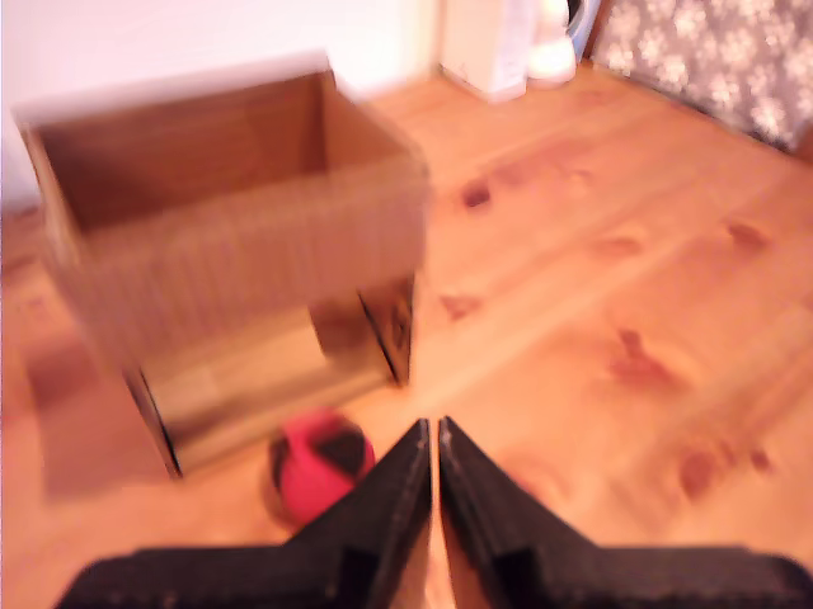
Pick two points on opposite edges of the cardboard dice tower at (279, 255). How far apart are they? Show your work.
True size ~ 15.3 cm
Edge pixels: (64, 297), (423, 227)
Apparent size = sqrt((423 - 64)**2 + (297 - 227)**2) = 366 px
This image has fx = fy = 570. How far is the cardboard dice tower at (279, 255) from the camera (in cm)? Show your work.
Distance = focal length * true size / apparent size = 570 * 15.3 / 366 = 23.8 cm
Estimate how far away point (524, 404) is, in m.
0.37
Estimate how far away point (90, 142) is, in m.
0.28
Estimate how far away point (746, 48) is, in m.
0.60
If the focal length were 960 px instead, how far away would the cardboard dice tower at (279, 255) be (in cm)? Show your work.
Distance = focal length * true size / apparent size = 960 * 15.3 / 366 = 40.1 cm
